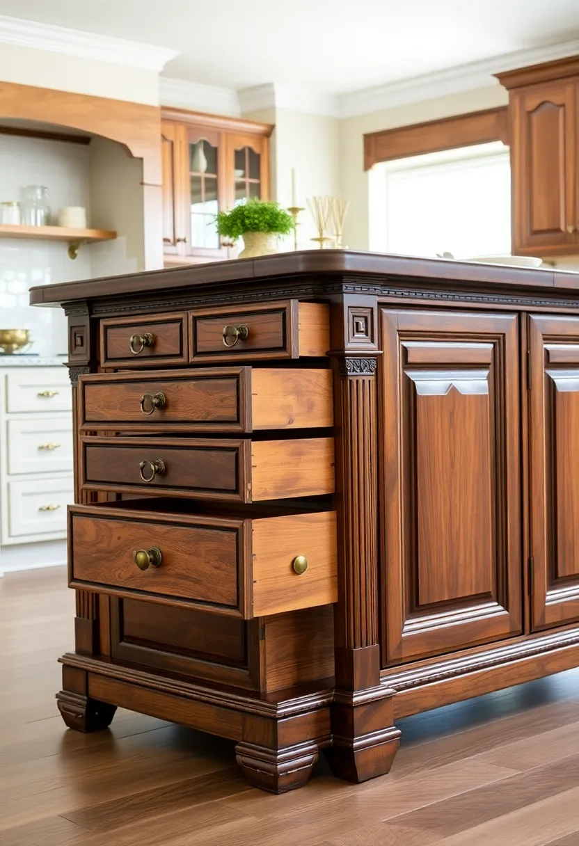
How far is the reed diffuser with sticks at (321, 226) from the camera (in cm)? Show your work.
Edge pixels: (319, 196), (321, 249)
Real size ≈ 13.9 cm
Size in the image = sqrt((321 - 319)^2 + (249 - 196)^2) = 53 px
Focal length ≈ 1100 px
Depth = focal length * real size / size in the image = 1100 * 13.9 / 53 = 288.5 cm
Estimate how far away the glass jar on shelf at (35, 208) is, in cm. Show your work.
Edge pixels: (35, 184), (35, 226)
Real size ≈ 19.4 cm
Size in the image = 226 - 184 = 42 px
Depth = focal length * real size / size in the image = 1100 * 19.4 / 42 = 508.1 cm
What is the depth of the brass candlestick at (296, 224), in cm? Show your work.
Edge pixels: (301, 206), (294, 250)
Real size ≈ 11.5 cm
Size in the image = sqrt((301 - 294)^2 + (250 - 206)^2) = 45 px
Depth = focal length * real size / size in the image = 1100 * 11.5 / 45 = 281.1 cm
